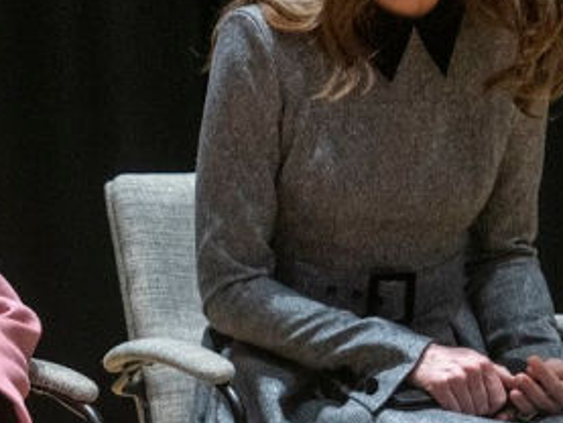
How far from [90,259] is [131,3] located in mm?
527

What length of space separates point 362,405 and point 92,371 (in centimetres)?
289

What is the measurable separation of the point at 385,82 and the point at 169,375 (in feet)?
1.86

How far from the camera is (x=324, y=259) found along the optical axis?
632cm

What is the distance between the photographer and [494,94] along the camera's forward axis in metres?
6.37

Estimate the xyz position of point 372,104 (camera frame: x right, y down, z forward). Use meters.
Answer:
(0.13, -0.15, 6.26)

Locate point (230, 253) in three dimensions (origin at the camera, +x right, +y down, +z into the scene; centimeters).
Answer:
(-7, 6, 620)

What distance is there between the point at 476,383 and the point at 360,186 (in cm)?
42

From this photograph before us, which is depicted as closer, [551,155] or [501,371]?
[501,371]

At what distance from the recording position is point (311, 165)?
20.4 ft

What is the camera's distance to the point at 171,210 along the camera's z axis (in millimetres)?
6791

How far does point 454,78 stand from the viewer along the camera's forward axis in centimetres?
634

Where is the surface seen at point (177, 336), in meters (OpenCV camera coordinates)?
(-0.16, 0.19, 6.61)

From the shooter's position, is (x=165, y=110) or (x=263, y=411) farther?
(x=165, y=110)

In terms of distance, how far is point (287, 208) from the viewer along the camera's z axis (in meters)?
6.33

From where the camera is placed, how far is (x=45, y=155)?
872 cm

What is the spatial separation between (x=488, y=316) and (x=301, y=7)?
1.78ft

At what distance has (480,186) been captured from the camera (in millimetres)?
6356

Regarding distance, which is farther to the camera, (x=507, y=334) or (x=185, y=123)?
(x=185, y=123)

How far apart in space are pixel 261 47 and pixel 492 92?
1.18 feet

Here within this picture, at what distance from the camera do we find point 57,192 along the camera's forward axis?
8.73 meters
